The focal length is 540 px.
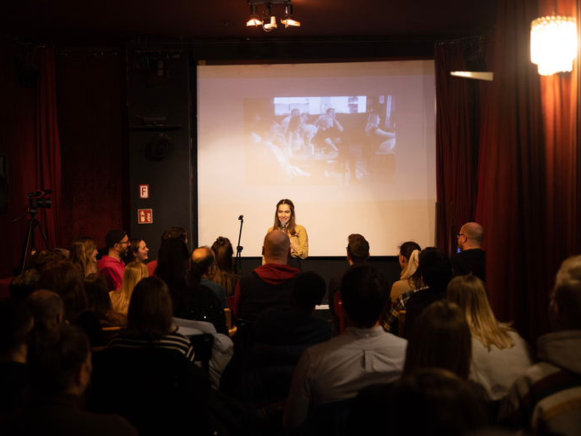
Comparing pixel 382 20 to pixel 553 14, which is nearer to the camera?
pixel 553 14

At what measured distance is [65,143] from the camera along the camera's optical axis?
722 centimetres

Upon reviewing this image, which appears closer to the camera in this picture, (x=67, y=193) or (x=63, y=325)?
(x=63, y=325)

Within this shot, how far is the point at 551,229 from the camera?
104 inches

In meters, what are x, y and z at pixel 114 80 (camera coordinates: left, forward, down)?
(2.35, 7.16, -1.83)

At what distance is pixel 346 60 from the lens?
6.98 m

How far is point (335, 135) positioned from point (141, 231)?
2.80 m

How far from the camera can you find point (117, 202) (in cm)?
727

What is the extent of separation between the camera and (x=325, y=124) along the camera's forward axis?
6979 mm

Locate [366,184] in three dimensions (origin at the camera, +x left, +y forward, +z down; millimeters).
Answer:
(-981, 6994, -436)

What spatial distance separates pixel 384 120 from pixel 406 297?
418 cm

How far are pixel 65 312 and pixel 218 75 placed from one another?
479cm

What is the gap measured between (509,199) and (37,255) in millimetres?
3416

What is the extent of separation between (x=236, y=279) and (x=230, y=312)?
2.21 ft

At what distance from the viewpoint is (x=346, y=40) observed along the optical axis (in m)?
6.94

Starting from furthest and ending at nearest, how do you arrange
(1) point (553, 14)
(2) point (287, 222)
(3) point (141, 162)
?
(3) point (141, 162) → (2) point (287, 222) → (1) point (553, 14)

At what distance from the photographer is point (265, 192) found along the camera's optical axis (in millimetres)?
7043

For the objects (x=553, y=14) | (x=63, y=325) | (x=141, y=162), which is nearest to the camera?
(x=63, y=325)

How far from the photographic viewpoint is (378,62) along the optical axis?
698 cm

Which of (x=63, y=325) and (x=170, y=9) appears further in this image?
(x=170, y=9)

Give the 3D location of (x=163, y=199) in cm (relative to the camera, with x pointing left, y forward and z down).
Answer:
(164, 693, -24)

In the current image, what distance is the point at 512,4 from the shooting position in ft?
9.67

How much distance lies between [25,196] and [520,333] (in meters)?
5.94
